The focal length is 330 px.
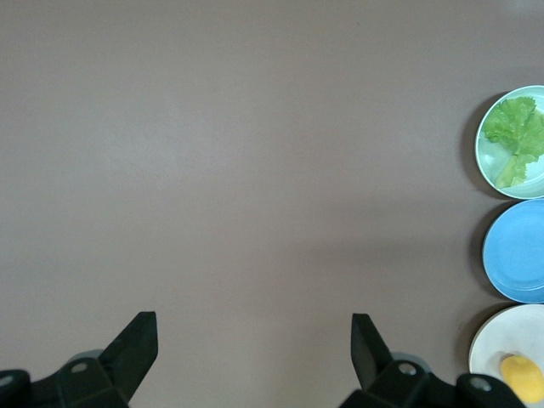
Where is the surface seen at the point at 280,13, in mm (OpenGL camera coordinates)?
(10, 345, -580)

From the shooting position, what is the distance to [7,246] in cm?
62.9

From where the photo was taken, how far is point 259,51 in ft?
1.927

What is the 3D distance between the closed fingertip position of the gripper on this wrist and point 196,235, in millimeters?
481

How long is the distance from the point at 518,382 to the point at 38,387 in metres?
0.777

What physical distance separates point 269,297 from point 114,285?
302 millimetres

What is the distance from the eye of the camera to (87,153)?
608 mm

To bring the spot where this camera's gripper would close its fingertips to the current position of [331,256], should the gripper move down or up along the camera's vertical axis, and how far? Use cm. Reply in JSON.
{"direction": "down", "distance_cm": 3.0}

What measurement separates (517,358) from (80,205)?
0.884 m

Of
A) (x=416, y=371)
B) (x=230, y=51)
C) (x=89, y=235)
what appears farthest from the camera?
(x=89, y=235)

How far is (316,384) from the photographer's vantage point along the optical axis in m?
0.659

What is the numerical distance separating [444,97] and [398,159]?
0.456ft

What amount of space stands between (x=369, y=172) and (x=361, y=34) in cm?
24.7

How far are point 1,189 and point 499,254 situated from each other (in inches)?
37.31

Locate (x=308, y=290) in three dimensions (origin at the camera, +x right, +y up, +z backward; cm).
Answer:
(6.4, -15.9, -63.6)

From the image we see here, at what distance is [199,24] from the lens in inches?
22.93

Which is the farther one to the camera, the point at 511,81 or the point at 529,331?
the point at 529,331

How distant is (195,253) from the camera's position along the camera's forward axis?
62.9 cm

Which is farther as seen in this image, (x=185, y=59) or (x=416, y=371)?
(x=185, y=59)

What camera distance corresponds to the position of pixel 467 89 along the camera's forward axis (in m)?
0.594

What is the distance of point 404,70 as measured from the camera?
23.25 inches

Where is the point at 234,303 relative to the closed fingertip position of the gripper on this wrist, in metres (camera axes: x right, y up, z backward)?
(-0.068, -0.125, -0.476)

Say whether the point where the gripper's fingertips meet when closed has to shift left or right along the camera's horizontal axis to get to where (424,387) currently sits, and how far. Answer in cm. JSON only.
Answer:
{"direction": "right", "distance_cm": 5.5}

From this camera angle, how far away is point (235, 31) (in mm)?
584

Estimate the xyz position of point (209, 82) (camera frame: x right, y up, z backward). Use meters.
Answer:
(-0.118, 0.227, -0.593)

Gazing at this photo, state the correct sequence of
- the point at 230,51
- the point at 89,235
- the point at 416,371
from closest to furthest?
the point at 416,371, the point at 230,51, the point at 89,235

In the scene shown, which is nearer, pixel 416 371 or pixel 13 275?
pixel 416 371
